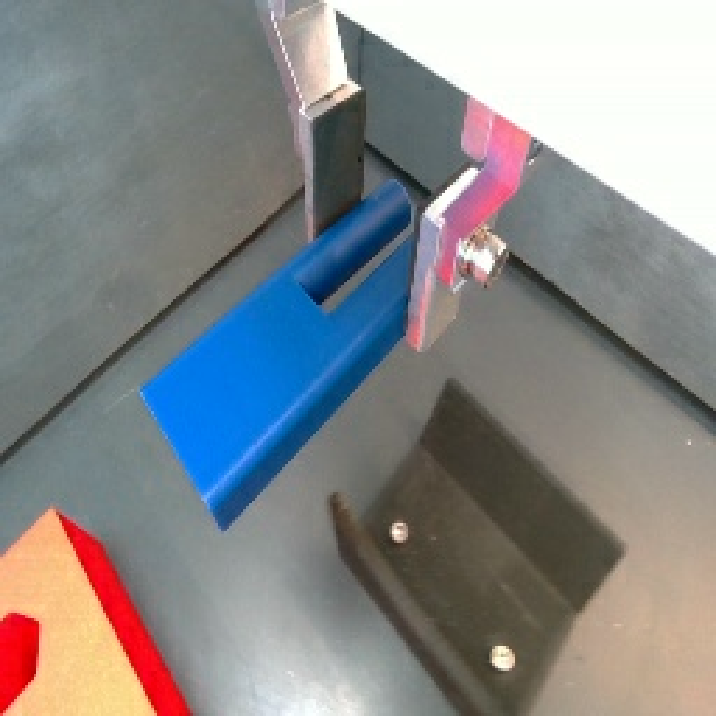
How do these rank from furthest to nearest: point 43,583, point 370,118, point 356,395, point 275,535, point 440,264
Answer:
1. point 370,118
2. point 356,395
3. point 275,535
4. point 43,583
5. point 440,264

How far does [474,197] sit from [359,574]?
0.643ft

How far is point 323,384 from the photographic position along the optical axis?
12.4 cm

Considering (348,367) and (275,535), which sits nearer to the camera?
(348,367)

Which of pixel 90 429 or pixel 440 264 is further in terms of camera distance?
pixel 90 429

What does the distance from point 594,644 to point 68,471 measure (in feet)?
1.16

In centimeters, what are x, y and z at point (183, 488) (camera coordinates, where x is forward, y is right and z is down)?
(30.1, -11.5, 6.6)

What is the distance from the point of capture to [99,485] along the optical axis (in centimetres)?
30.5

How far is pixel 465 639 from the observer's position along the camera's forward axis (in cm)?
24.6

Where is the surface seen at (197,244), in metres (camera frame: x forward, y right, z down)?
(0.365, -0.127, -0.073)

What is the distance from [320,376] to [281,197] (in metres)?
0.30

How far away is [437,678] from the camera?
0.24 m

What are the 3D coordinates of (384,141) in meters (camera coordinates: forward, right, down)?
(0.417, 0.033, -0.157)

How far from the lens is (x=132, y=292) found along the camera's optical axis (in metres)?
0.34

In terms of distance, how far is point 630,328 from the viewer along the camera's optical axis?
315mm

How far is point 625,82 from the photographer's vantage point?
6.1 centimetres

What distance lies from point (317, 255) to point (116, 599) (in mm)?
205

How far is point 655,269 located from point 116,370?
15.99 inches

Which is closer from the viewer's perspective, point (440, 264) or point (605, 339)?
point (440, 264)

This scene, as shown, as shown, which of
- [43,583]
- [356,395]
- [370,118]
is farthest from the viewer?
[370,118]

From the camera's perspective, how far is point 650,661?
242 mm

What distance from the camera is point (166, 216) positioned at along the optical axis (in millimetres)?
352

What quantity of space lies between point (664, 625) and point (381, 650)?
16.2 cm
